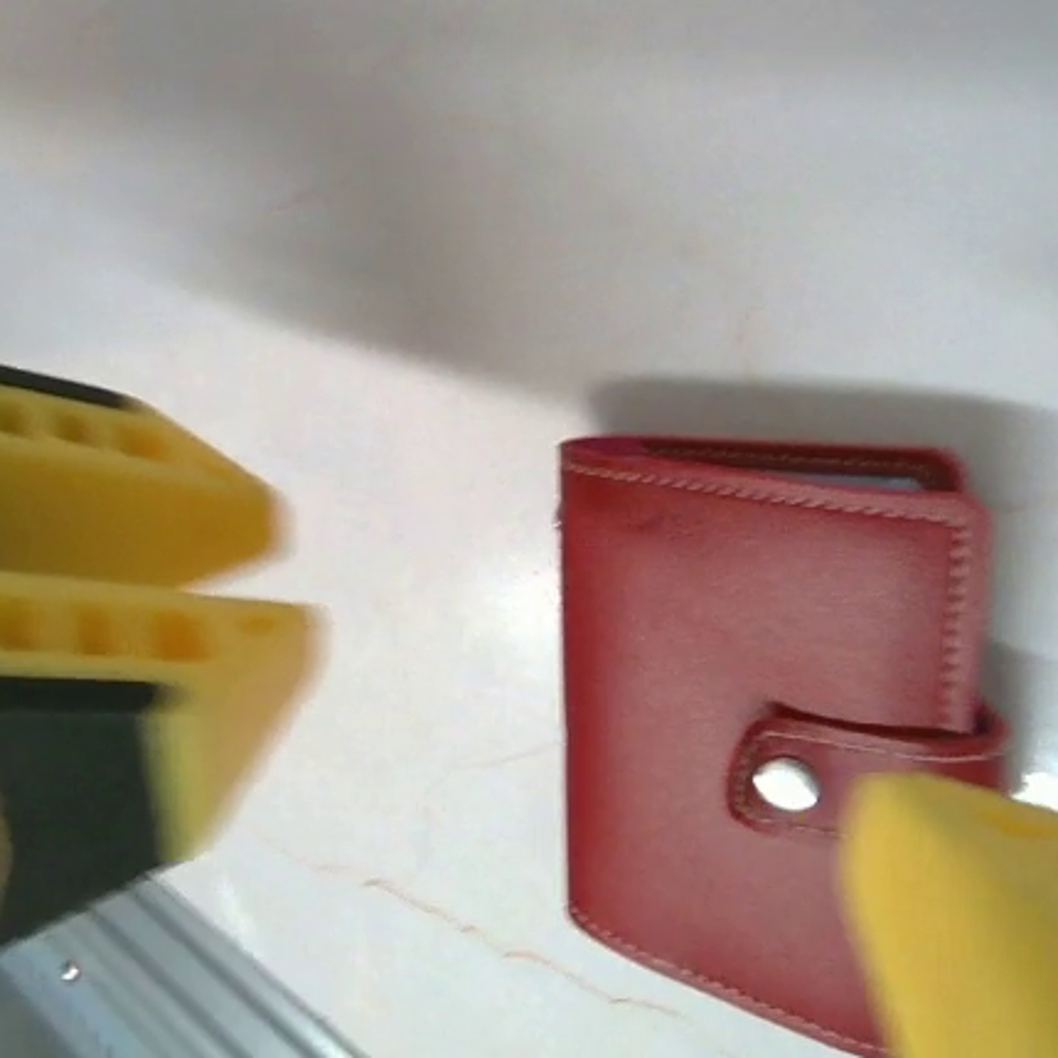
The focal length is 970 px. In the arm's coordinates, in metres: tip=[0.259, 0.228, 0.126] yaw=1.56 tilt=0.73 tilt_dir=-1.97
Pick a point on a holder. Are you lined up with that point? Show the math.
Holder: at (768, 714)
Going straight down, the gripper lands at: (769, 581)
Error right in the picture ~ 0.001 m
Error up in the picture ~ -0.024 m
Picture right, in the arm's axes = (cos(yaw), sin(yaw)) = (cos(1.56), sin(1.56)) = (0.011, 1.000)
Picture up, in the arm's axes = (-sin(yaw), cos(yaw)) = (-1.000, 0.011)
Move = error right * picture right + error up * picture up = 0.001 * (0.011, 1.000) + (-0.024) * (-1.000, 0.011) = (0.024, 0.001) m
New position = tip + move = (0.259, 0.228) + (0.024, 0.001) = (0.283, 0.229) m
Distance to move = sqrt(0.024**2 + 0.001**2) = 0.024 m
Lined up (within 0.02 m)? 0.024 >= 0.02, so no
